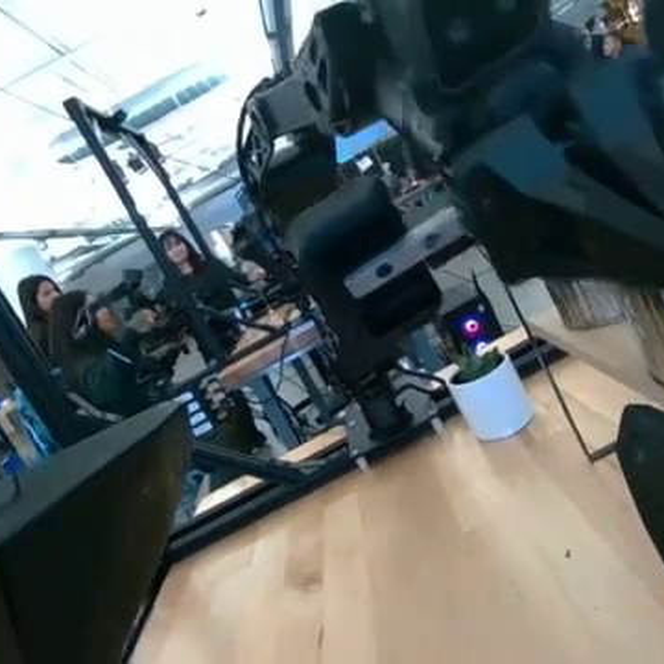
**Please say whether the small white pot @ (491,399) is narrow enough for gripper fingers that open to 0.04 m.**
No.

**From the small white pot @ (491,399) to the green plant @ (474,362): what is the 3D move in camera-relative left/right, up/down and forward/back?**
0.013 m left / 0.038 m up / 0.026 m forward.

